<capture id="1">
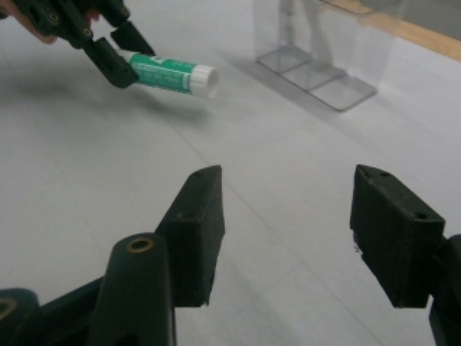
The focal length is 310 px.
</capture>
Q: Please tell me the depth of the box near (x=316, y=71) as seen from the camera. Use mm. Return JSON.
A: {"value_mm": 272}
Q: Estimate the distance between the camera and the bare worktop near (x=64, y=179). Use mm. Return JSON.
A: {"value_mm": 244}
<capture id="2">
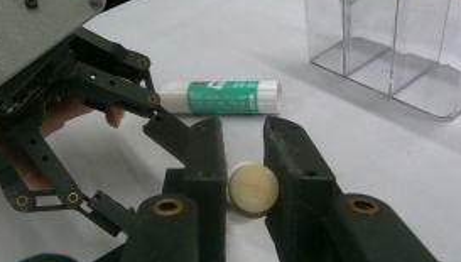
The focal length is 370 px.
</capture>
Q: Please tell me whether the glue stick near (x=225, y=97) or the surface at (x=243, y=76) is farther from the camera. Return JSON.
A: {"value": "surface at (x=243, y=76)"}
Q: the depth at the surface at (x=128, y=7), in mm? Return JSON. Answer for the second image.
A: {"value_mm": 530}
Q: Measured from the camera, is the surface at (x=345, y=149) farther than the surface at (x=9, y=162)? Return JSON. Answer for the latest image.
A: {"value": true}
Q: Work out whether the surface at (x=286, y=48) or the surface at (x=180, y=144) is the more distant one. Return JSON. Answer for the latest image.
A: {"value": "surface at (x=286, y=48)"}
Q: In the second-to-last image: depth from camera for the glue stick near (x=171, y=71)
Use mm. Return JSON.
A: {"value_mm": 255}
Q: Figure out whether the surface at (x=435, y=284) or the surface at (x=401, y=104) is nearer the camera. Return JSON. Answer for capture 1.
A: {"value": "surface at (x=435, y=284)"}
